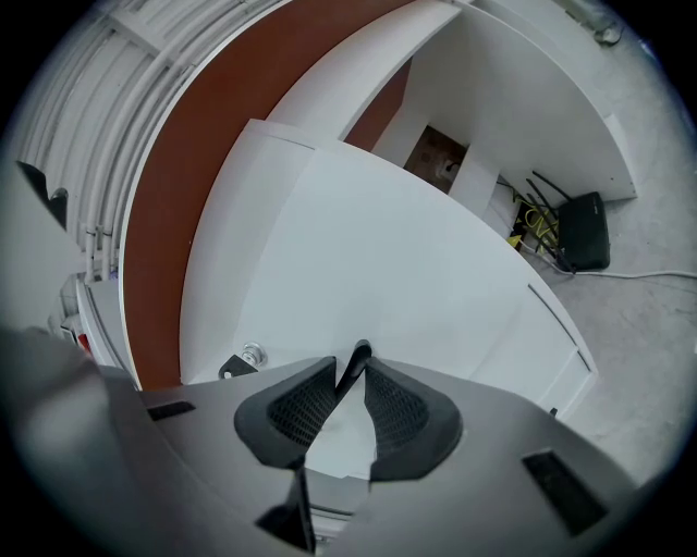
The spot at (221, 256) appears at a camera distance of 10.6 centimeters.
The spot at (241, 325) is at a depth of 10.7 centimeters.
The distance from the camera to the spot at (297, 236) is 10.3 centimeters.
